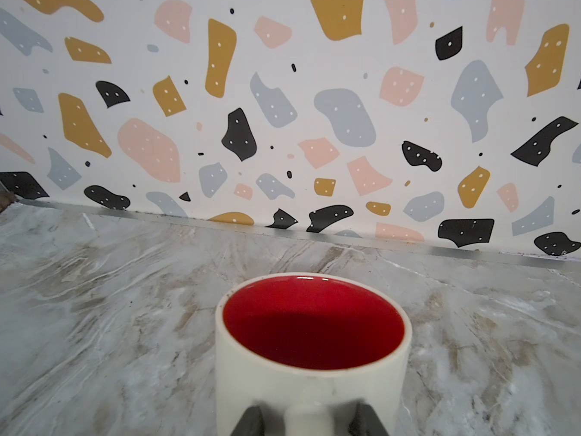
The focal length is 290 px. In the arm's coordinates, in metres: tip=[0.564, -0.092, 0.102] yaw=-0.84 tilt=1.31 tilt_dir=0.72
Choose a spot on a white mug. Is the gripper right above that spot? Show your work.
White mug: at (292, 393)
Going straight down, the gripper lands at: (312, 420)
Offset right in the picture ~ -0.006 m
Offset up in the picture ~ 0.000 m
Picture right, in the arm's axes = (cos(yaw), sin(yaw)) = (cos(-0.84), sin(-0.84)) = (0.667, -0.745)
Picture up, in the arm's axes = (-sin(yaw), cos(yaw)) = (0.745, 0.667)
Move = offset right * picture right + offset up * picture up = -0.006 * (0.667, -0.745) + 0.000 * (0.745, 0.667) = (-0.004, 0.004) m
New position = tip + move = (0.564, -0.092) + (-0.004, 0.004) = (0.560, -0.088) m
Distance to move = sqrt((-0.004)**2 + 0.004**2) = 0.006 m
Lined up (within 0.02 m)? 0.006 < 0.02, so yes
